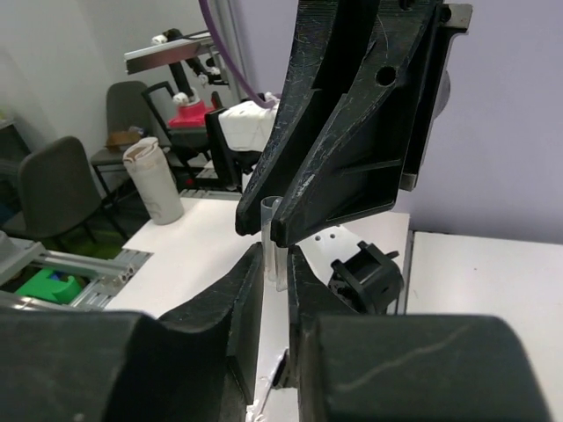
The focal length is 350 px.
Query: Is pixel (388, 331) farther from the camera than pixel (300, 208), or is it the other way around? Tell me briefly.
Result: Between pixel (388, 331) and pixel (300, 208), the one lying at greater depth is pixel (300, 208).
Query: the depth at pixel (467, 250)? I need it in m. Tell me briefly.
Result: From the lens, pixel (467, 250) is about 0.61 meters away.
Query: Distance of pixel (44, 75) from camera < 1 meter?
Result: no
